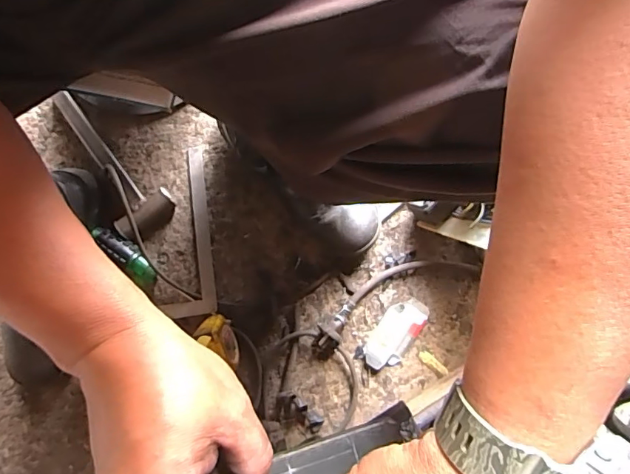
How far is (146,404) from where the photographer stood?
22.9cm

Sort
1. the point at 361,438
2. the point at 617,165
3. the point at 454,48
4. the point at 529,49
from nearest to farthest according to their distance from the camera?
1. the point at 617,165
2. the point at 529,49
3. the point at 454,48
4. the point at 361,438

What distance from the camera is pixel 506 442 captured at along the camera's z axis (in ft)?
0.598

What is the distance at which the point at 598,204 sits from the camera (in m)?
0.166

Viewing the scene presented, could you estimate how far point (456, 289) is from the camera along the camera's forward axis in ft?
2.197

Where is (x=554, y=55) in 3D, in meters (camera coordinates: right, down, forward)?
(0.088, -0.066, 0.174)

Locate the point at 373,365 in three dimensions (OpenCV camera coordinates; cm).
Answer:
(7.9, 17.5, 64.9)

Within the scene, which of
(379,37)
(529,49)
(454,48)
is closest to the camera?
(529,49)

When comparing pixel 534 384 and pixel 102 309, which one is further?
pixel 102 309

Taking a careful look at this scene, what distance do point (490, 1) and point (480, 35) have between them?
1.6cm

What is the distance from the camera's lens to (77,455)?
2.108ft

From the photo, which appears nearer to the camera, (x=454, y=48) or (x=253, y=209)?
(x=454, y=48)

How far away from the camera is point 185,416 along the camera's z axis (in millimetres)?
230

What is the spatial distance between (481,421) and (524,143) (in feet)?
0.364

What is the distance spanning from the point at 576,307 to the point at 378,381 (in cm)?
50.6

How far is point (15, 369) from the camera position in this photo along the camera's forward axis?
0.608 m

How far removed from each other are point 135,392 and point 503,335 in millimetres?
172

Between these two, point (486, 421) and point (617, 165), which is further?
point (486, 421)

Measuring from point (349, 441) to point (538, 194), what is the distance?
0.194m

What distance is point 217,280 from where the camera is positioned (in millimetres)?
667

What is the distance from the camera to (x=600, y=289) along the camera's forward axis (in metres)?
0.170

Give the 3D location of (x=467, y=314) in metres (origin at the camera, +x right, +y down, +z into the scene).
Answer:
(0.212, 0.107, 0.662)

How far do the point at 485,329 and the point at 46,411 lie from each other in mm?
657
